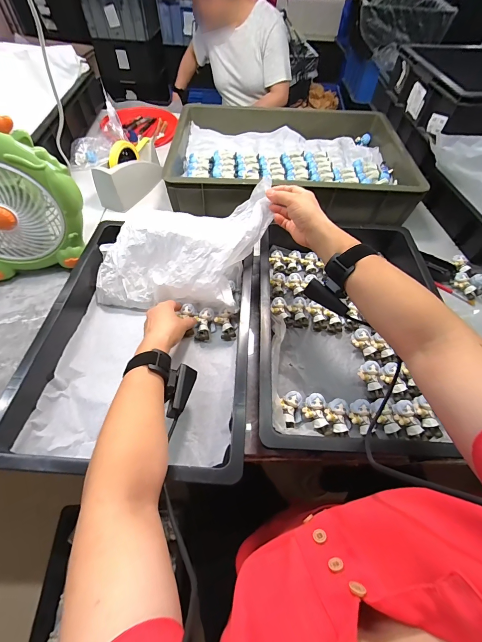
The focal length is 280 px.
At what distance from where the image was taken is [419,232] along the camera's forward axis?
2.066 feet

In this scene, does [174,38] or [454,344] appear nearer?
[454,344]

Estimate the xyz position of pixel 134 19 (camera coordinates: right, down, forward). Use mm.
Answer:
(-545, -1547, 1448)

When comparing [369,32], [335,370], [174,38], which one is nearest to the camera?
[335,370]

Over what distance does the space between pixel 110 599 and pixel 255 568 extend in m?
0.108

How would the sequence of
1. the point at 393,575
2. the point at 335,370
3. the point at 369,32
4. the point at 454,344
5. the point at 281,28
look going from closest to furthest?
1. the point at 393,575
2. the point at 454,344
3. the point at 335,370
4. the point at 281,28
5. the point at 369,32

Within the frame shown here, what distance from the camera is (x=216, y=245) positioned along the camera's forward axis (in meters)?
0.443

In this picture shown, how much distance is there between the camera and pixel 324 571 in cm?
21.7

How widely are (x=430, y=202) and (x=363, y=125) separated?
293 millimetres

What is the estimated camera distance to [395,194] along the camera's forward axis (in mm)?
578

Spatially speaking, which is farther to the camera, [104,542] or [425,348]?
[425,348]

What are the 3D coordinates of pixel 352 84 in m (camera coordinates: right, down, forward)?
(0.558, -1.183, 1.416)

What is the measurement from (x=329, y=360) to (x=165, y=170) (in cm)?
50.8

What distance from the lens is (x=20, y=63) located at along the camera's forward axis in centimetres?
84.0

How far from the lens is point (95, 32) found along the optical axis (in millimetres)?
1504

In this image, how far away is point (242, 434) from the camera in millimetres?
337

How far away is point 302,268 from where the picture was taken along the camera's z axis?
587 mm

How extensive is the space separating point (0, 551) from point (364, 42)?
8.534 feet

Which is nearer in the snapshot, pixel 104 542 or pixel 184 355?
pixel 104 542

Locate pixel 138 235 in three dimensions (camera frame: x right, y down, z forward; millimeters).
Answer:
(-173, -145, 479)

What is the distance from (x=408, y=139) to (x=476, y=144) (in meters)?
0.251

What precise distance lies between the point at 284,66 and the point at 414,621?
1.294 metres

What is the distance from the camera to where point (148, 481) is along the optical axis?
266mm
